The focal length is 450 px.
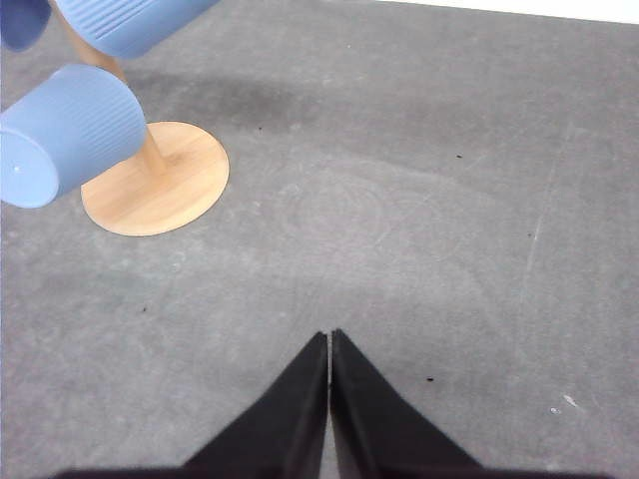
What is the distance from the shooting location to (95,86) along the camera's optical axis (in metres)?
0.339

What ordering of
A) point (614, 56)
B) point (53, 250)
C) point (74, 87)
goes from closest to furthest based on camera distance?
point (74, 87) → point (53, 250) → point (614, 56)

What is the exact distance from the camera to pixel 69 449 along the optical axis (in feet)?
1.097

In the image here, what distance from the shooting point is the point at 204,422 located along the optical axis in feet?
1.123

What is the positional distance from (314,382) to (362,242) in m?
0.338

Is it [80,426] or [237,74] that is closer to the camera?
[80,426]

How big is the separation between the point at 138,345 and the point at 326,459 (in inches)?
7.08

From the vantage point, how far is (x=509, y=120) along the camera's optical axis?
0.517 metres

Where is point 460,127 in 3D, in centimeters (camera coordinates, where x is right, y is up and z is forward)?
(15.0, 12.6, 51.3)

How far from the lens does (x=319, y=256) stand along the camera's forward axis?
42.2 cm

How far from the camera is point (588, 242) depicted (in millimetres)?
422

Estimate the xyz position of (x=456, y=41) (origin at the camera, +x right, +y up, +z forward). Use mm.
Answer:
(171, 262, 604)

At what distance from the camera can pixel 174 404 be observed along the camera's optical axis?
1.149 ft

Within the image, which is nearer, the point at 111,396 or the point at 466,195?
the point at 111,396

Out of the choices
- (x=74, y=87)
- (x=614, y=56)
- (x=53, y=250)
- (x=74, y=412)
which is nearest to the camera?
(x=74, y=87)

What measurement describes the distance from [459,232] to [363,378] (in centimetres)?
36.0

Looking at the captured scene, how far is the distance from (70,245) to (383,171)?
0.321 metres

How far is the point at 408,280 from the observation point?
0.405 metres

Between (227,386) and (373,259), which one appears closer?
(227,386)

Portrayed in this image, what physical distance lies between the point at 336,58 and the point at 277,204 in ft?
0.816

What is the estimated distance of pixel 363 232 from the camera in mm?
437

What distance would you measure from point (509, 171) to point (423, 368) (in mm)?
238

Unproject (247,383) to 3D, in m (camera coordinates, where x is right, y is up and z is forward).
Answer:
(-0.064, -0.115, 0.358)
